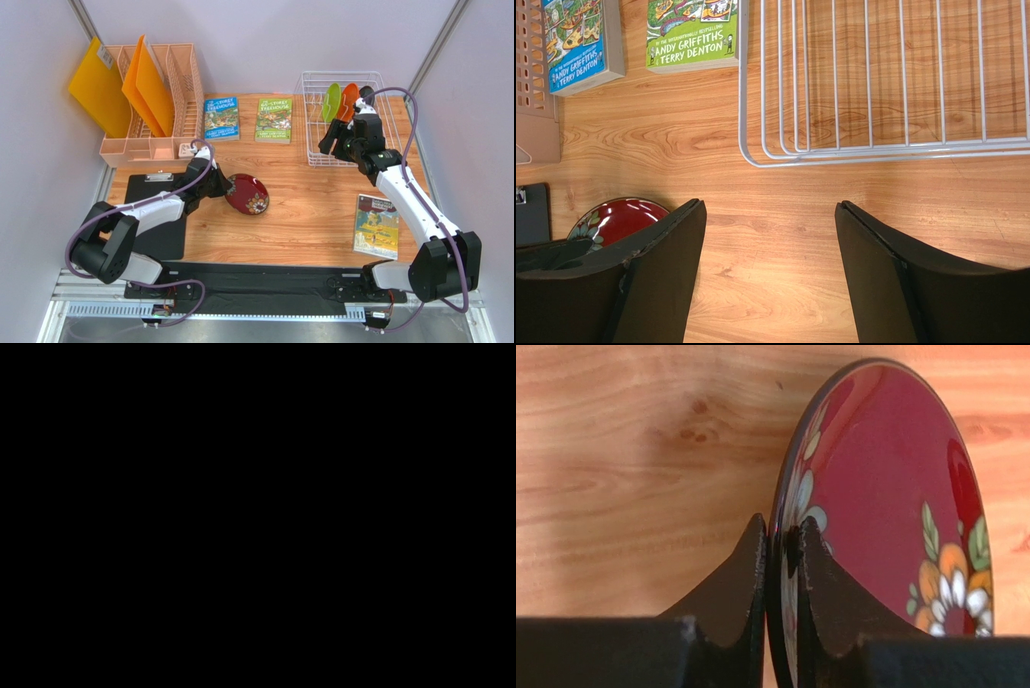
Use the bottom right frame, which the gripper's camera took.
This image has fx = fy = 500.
Q: How far to the left or right of where the gripper is pointing is the dark red plate at x=886, y=496?
A: Right 3.9cm
Q: if the hand moves 5cm straight ahead, does it still fall short of the dark red plate at x=886, y=496
A: No
